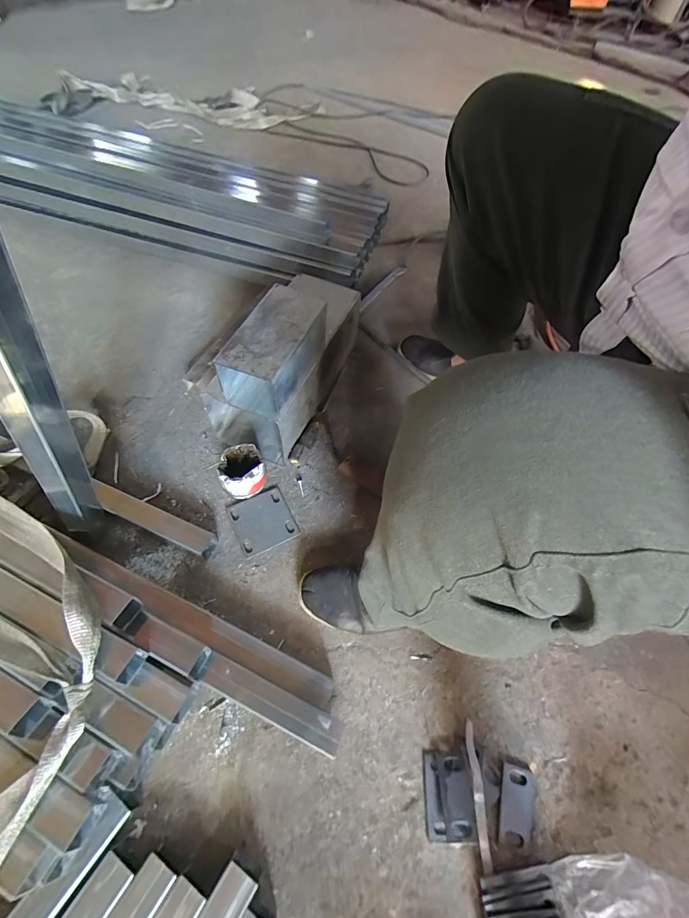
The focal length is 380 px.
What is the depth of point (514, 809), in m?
0.498
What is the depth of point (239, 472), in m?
0.665
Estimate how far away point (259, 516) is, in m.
0.687
